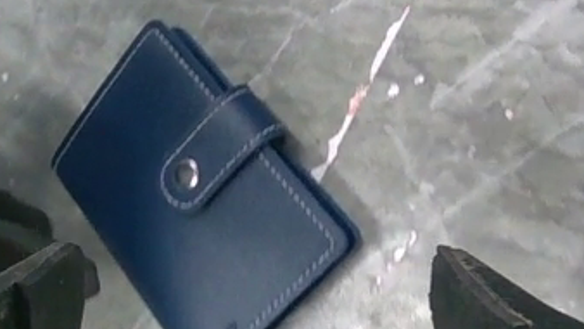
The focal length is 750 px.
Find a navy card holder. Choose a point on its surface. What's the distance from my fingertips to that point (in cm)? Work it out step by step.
Where the fingertips would meet: pixel (255, 267), depth ≈ 14.9 cm
Navy card holder: pixel (223, 227), depth ≈ 24.3 cm
Ahead = object depth - fingertip depth = 24.3 - 14.9 = 9.4 cm
Right of the fingertips ≈ -1.4 cm
Down from the fingertips ≈ -0.1 cm
Straight-line distance = √(ahead² + right² + down²) = √(9.4² + (-1.4)² + (-0.1)²) = 9.5 cm
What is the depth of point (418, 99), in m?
0.227
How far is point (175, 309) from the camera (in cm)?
25.3
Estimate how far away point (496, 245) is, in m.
0.216
